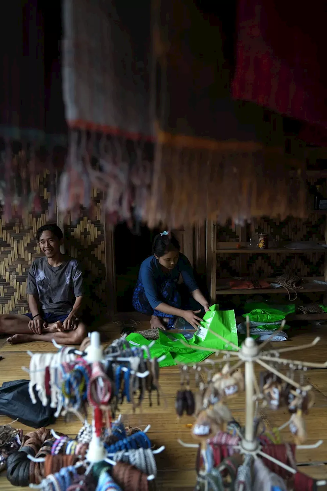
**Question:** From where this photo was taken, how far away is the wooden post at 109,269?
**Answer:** about 4.26 metres

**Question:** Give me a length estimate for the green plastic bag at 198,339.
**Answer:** about 0.83 metres

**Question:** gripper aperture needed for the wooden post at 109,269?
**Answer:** about 0.08 metres

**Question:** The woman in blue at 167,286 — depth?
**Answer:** about 3.93 metres

